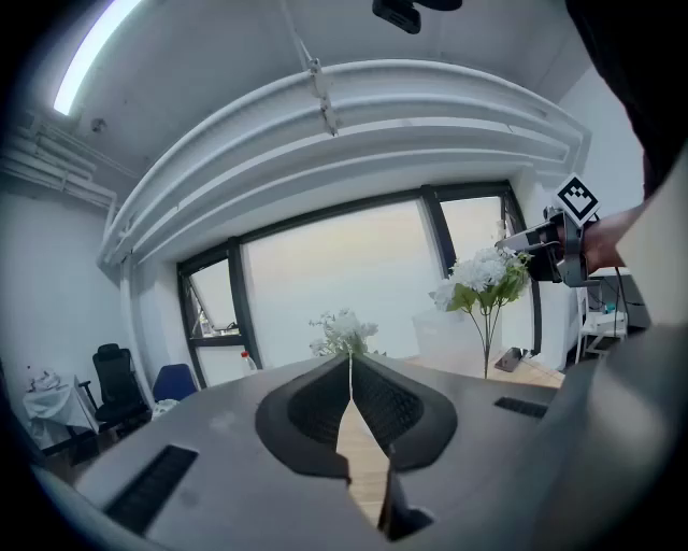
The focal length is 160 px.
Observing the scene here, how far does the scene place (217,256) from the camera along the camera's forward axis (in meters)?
1.214

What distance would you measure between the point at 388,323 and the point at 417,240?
64.5 cm

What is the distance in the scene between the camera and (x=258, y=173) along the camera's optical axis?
2.858 feet

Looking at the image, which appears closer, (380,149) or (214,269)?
(380,149)

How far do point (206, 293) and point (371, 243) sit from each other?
1.594m

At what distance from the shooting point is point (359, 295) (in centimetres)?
115.5

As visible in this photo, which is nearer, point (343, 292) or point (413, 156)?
point (413, 156)

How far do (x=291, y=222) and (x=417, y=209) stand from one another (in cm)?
97.0

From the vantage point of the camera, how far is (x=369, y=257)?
116.2cm

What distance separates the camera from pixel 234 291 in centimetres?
117.1

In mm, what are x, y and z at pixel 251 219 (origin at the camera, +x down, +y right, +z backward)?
(-392, -661, -1008)

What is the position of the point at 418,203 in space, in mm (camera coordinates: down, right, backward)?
(-551, 565, -1137)

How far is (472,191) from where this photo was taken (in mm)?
1014

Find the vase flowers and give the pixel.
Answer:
[344,328]

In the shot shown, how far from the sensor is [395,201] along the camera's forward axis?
1.136 m

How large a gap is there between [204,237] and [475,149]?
2.099 metres

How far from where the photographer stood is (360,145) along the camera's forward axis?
0.846 metres

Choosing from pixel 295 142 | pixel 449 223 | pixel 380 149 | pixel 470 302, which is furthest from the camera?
pixel 449 223
